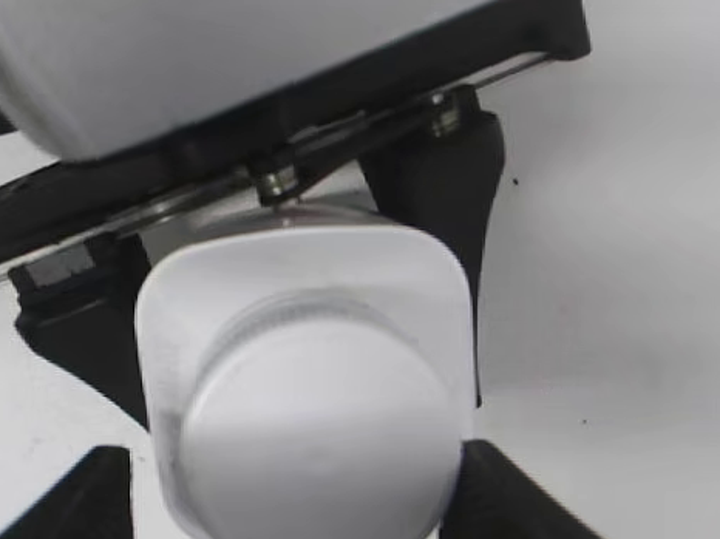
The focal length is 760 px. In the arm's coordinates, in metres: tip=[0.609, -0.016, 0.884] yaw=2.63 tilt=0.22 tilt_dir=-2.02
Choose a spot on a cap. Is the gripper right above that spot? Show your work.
Cap: at (315, 465)
Where the gripper would land: (289, 500)
Offset right in the image ~ 0.003 m
Offset up in the image ~ 0.013 m
Image right, in the arm's axes = (cos(yaw), sin(yaw)) = (cos(2.63), sin(2.63)) = (-0.872, 0.490)
Image up, in the arm's axes = (-sin(yaw), cos(yaw)) = (-0.490, -0.872)
Move = offset right * image right + offset up * image up = 0.003 * (-0.872, 0.490) + 0.013 * (-0.490, -0.872) = (-0.009, -0.010) m
New position = tip + move = (0.609, -0.016) + (-0.009, -0.010) = (0.600, -0.026) m
Length of the move = sqrt((-0.009)**2 + (-0.010)**2) = 0.013 m
Lined up (within 0.02 m)? 0.013 < 0.02, so yes
